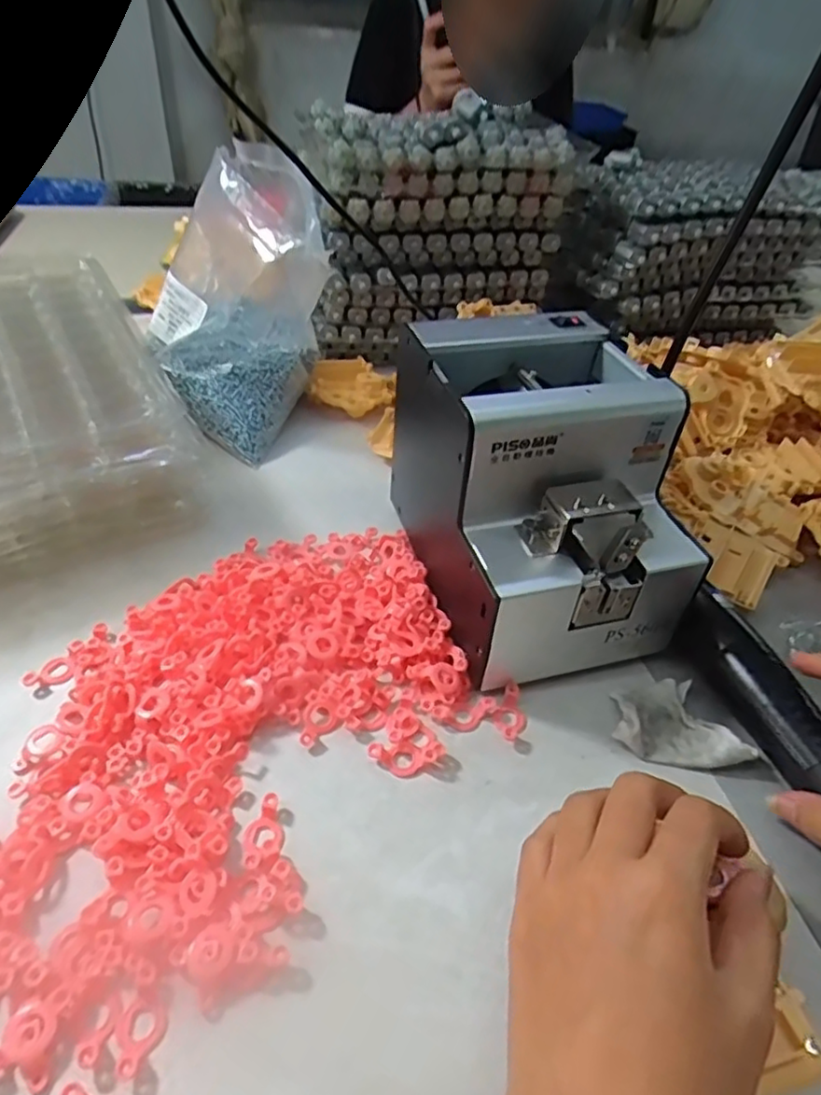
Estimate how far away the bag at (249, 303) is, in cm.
48.9
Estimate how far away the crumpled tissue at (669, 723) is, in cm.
34.6
